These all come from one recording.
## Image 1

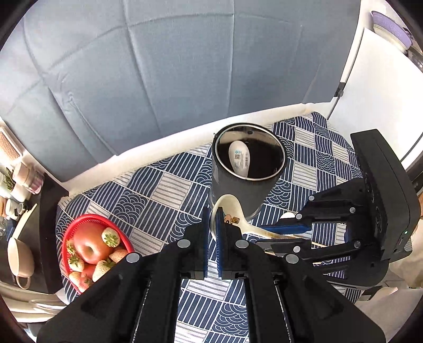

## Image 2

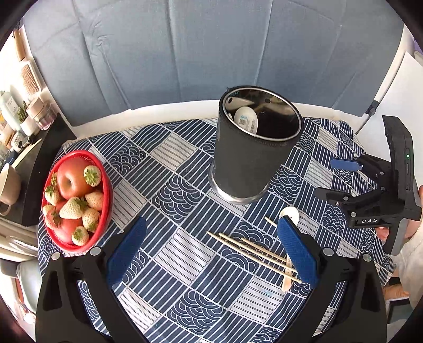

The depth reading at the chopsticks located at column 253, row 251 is 23.1 centimetres.
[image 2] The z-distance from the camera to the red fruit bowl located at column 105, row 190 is 19.9 centimetres.
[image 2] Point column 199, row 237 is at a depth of 24.9 centimetres.
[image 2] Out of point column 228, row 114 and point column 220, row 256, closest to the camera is point column 228, row 114.
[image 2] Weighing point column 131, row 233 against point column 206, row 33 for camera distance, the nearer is point column 131, row 233.
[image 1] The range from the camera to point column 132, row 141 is 38.9 centimetres.
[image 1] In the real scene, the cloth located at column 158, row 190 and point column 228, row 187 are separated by 20.1 centimetres, point to point.
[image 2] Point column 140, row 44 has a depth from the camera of 23.6 centimetres.
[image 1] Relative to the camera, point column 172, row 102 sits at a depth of 34.7 centimetres.
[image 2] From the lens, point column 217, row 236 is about 24.9 centimetres away.
